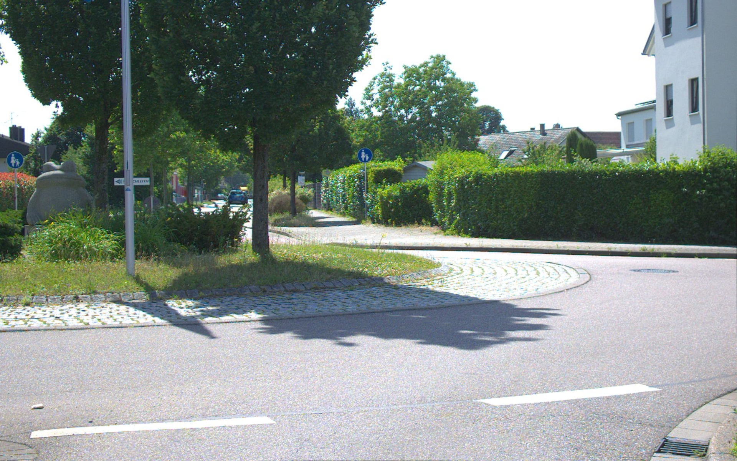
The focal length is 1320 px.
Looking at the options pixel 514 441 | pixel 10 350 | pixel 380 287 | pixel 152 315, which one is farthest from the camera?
pixel 380 287

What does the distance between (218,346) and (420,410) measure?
3533mm

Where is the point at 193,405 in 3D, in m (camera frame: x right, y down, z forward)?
(-1.22, 1.26, 9.32)

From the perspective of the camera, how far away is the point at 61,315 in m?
14.3

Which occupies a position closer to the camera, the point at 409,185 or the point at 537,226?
the point at 537,226

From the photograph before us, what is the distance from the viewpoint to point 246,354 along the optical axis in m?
11.7

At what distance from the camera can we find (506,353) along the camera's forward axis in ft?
39.0

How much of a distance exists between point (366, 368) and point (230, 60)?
921cm

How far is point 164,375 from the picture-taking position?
10587 mm

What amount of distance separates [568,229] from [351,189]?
1155 inches

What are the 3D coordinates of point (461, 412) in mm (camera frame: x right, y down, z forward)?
(663, 1291, 9166)

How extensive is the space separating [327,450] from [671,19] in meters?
40.6

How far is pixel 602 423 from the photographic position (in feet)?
29.0

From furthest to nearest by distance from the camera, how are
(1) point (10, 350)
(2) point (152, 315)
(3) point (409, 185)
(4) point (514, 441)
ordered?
(3) point (409, 185) → (2) point (152, 315) → (1) point (10, 350) → (4) point (514, 441)

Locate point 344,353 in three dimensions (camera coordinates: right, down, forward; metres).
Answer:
(-0.20, 1.14, 11.83)

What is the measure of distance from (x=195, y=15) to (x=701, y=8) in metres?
28.7

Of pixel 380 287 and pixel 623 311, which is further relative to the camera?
pixel 380 287

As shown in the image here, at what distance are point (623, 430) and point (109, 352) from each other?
5.18 meters

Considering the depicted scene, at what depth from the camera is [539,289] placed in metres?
18.0

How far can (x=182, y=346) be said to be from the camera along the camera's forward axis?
1219 centimetres

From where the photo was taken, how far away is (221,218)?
68.1 feet

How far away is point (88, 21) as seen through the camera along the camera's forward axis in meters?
26.8

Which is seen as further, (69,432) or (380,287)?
(380,287)
